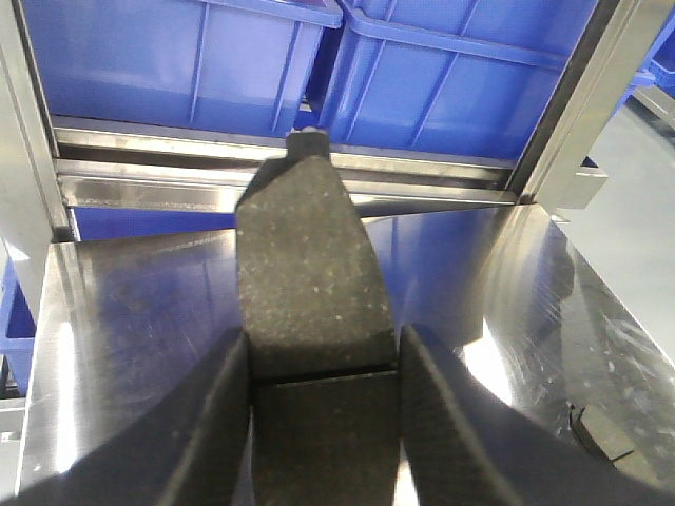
Operator: Using depth, how far is the spot at 536,193 from the spot at 265,88? Don't use digits.
Robot: Thirty-nine centimetres
Operator: Which of the two, the spot at 265,88 or the spot at 445,135, is further from the camera?
Robot: The spot at 445,135
Operator: How far is the spot at 547,296 from me, looking through this camera? Don't use digits.
Robot: Fifty-nine centimetres
Operator: What distance is the spot at 664,357 from the camera at? Don't use digits.
Robot: Fifty-five centimetres
